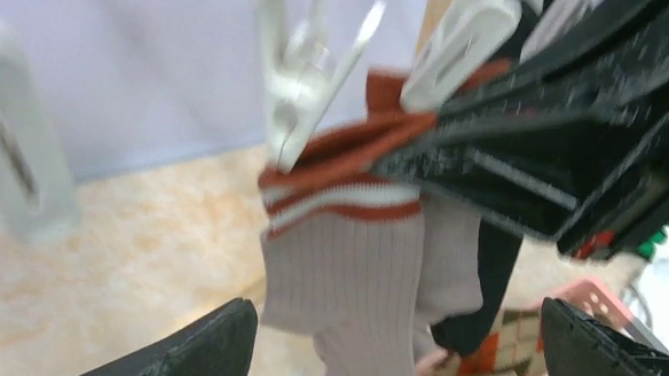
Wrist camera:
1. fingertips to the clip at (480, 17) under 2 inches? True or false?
False
